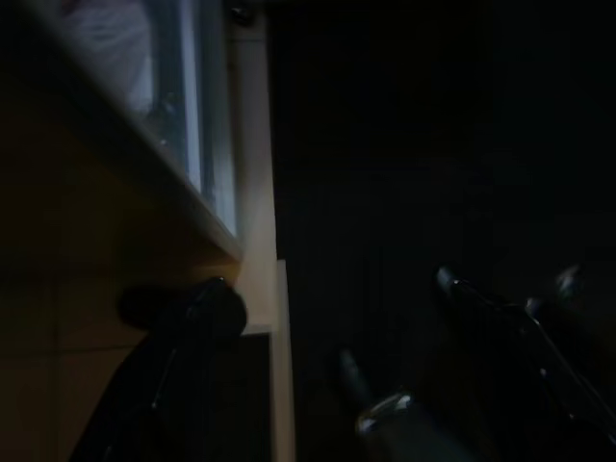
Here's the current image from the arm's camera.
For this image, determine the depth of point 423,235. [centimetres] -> ~64.6 centimetres
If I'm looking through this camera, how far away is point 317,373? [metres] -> ~0.582 metres
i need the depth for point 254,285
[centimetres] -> ~61.5 centimetres
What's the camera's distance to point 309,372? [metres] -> ~0.582 metres
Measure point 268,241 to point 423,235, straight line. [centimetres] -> ~25.3 centimetres
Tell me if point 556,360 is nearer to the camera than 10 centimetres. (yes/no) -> Yes
